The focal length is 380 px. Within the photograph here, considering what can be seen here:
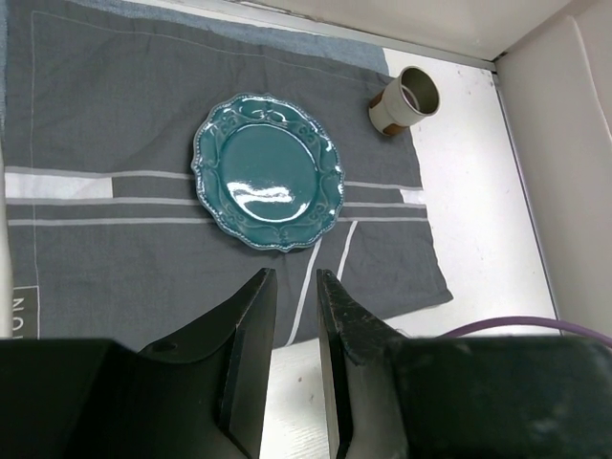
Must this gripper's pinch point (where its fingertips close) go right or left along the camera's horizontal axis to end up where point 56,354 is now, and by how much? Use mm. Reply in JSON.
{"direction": "left", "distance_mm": 17}

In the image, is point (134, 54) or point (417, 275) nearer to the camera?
point (134, 54)

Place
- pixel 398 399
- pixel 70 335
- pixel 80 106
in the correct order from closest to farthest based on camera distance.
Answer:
pixel 398 399 < pixel 70 335 < pixel 80 106

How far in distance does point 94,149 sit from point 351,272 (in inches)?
13.23

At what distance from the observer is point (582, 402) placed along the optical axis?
3.1 cm

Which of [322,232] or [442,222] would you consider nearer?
[322,232]

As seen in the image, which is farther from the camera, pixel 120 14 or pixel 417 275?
pixel 417 275

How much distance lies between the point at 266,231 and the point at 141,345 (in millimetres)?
181

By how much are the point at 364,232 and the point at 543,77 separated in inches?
22.45

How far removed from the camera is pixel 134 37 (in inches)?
16.82

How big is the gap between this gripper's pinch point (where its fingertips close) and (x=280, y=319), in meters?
0.311

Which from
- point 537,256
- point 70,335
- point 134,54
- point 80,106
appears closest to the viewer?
point 70,335

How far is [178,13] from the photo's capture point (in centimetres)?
46.3

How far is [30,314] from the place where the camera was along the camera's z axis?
0.332 meters

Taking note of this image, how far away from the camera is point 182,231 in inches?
16.19

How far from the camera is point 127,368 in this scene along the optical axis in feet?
0.126

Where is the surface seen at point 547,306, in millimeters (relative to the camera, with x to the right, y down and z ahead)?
(467, 140, 725)

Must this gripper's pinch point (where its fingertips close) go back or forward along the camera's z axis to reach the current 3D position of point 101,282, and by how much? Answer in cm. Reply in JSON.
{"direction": "forward", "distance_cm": 21.4}

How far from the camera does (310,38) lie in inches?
22.10

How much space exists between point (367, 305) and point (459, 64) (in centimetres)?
54.9

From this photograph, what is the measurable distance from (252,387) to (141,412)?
60mm

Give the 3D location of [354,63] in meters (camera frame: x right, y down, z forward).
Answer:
(0.073, -0.273, 0.594)

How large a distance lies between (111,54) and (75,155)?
12.7cm

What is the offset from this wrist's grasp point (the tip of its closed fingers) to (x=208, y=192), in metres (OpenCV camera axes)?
(-0.106, -0.064, 0.270)

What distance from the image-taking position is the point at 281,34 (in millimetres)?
535

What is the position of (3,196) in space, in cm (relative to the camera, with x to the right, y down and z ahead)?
(-28.2, -3.5, 34.2)

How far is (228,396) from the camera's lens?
0.070 metres
